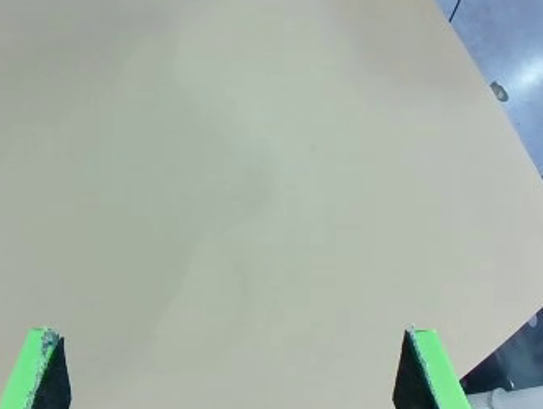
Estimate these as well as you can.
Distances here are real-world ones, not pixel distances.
Question: what is distance between the spot at (0,73) and the spot at (373,232)
Answer: approx. 0.262 meters

Question: what is distance between the spot at (278,117) and the spot at (132,298)
Answer: approx. 0.159 meters

Question: what is distance between the spot at (212,309) and the spot at (348,206)
Answer: approx. 0.120 meters

Question: Where along the depth axis is the spot at (132,298), counting from the camera?
Answer: approx. 0.318 meters

